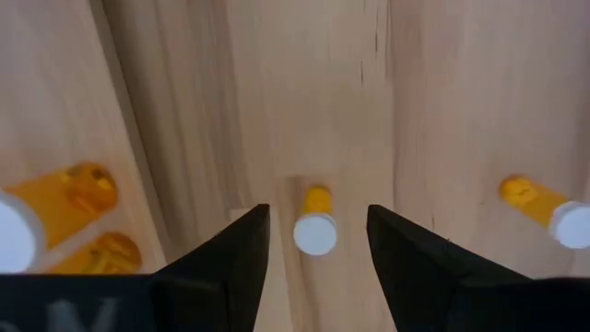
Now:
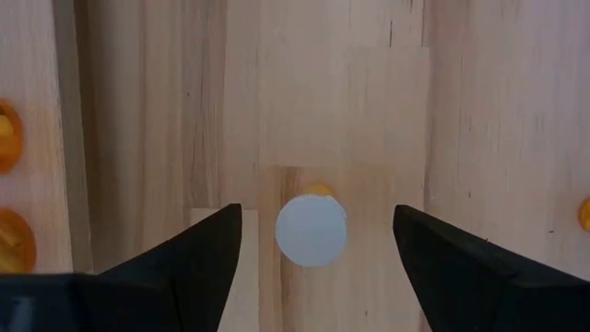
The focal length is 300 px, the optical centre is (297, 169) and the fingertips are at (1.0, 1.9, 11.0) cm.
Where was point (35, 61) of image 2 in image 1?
[112, 135]
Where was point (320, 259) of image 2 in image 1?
[323, 249]
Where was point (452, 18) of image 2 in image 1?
[408, 57]
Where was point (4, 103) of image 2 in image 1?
[99, 168]
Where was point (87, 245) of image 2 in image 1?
[168, 243]
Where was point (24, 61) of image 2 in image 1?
[104, 136]
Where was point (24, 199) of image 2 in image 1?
[125, 224]
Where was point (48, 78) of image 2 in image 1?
[123, 142]
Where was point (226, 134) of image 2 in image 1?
[246, 155]
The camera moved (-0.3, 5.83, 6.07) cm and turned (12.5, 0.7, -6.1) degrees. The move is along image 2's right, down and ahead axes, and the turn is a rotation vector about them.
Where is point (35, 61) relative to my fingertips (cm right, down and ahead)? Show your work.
Match in image 1: (112, 135)
Lens distortion: small
With the camera's turn undone = (112, 135) rotated by (-12.5, -0.7, 6.1) degrees = (110, 181)
Disparity in y = 181 - 61 = 120 px
Pixels from centre = 181 - 169 = 12 px
Depth = (focal length × move down - pixels from centre × move ahead) / disparity = (300 × 5.83 - 12 × 6.07) / 120 = (1749 - 72.84) / 120 = 1676.16 / 120 = 14.0 cm
Right of the camera ≈ -12.4 cm
Down from the camera ≈ -5.1 cm
From the fingertips = (right, down, depth) - fingertips = (-12.4, -5.1, 14.0) - (1.0, 1.9, 11.0) = (-13.4, -7.0, 3.0) cm
Between the fingers? no
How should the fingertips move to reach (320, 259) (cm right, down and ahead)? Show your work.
Match in image 1: (323, 249)
Lens distortion: small
With the camera's turn undone = (323, 249) rotated by (-12.5, -0.7, 6.1) degrees = (308, 327)
Disparity in y = 327 - 259 = 68 px
Pixels from centre = 327 - 169 = 158 px
Depth = (focal length × move down - pixels from centre × move ahead) / disparity = (300 × 5.83 - 158 × 6.07) / 68 = (1749 - 959.06) / 68 = 789.94 / 68 = 11.6 cm
Right of the camera = (x - centre x) × depth / focal length = (320 - 297) × 11.6 / 300 = 0.9 cm
Down from the camera = (y - centre y) × depth / focal length = (259 - 169) × 11.6 / 300 = 3.5 cm
From the fingertips = (right, down, depth) - fingertips = (0.9, 3.5, 11.6) - (1.0, 1.9, 11.0) = (-0.1, 1.6, 0.6) cm
Between the fingers? maybe
